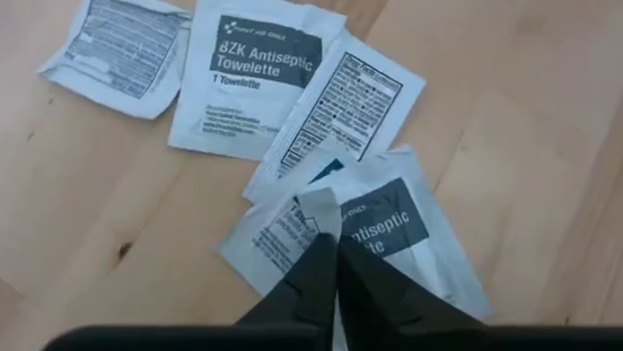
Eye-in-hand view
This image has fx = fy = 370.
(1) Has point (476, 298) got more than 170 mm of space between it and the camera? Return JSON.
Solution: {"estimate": false}
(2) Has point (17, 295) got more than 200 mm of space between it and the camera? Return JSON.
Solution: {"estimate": false}
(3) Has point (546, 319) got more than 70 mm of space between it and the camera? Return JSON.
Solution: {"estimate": true}
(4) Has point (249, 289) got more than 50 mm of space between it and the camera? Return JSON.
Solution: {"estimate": true}
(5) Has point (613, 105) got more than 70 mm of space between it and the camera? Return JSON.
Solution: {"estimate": true}
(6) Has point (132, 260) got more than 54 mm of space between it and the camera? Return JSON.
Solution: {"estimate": true}
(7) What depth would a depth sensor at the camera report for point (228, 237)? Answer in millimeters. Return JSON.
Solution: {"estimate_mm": 110}
